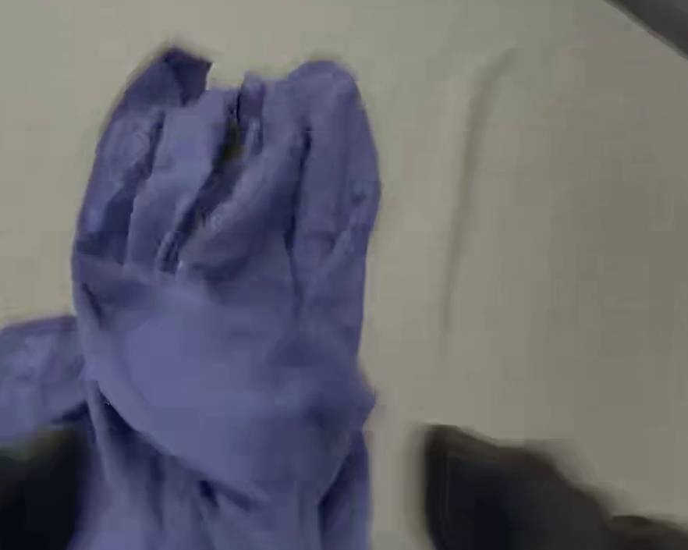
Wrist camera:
viewer distance to point (455, 62) - 42.6 centimeters
nearer of point (88, 65) and point (530, 274) - point (530, 274)
real distance point (346, 2) to point (88, 65) - 36.0 centimeters
true distance point (496, 420) to point (19, 113) - 51.2 centimeters
point (349, 235) distance from viewpoint - 25.8 centimeters
closest between point (496, 420) and point (19, 113) - point (496, 420)
distance from point (455, 62) to point (530, 274) - 27.9 centimeters
point (346, 2) z-depth - 54.2 centimeters
